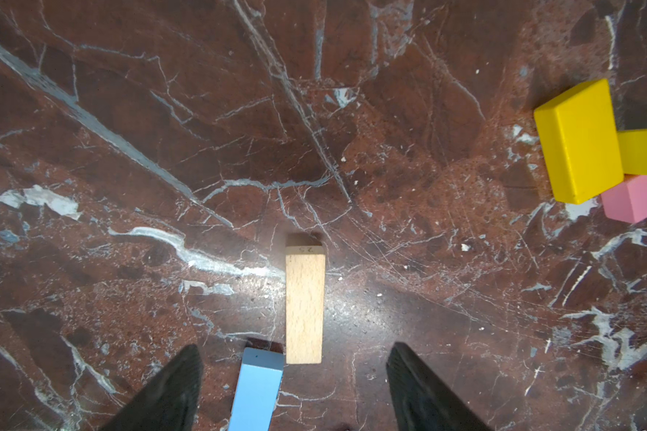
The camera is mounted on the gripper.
The lateral and vertical move bringing the gripper in line with the yellow block at x=575, y=120 is 155 mm right and 72 mm up.
Relative to where the gripper currently aims, the pale tan wooden block at x=305, y=257 lies 6 mm right and 0 mm up.
The yellow block at x=575, y=120 lies ahead of the gripper tips, along the gripper axis, by 82 mm.
